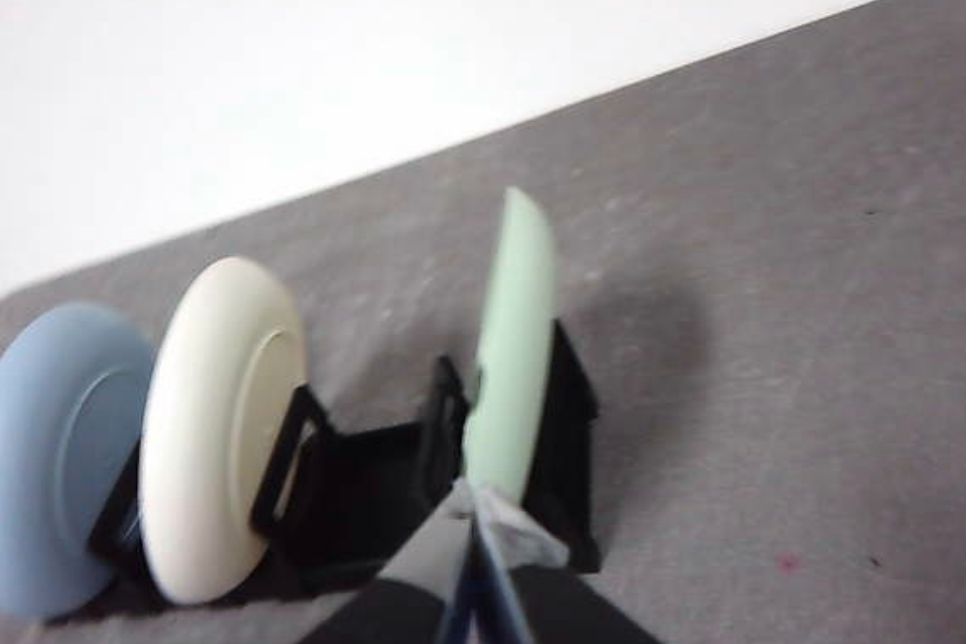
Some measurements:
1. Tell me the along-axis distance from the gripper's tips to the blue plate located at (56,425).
Roughly 26.6 cm ahead of the tips.
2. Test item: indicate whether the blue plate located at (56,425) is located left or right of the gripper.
From what I can see, left.
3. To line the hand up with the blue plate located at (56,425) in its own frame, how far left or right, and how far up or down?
Shift 22.9 cm left and 11.4 cm down.
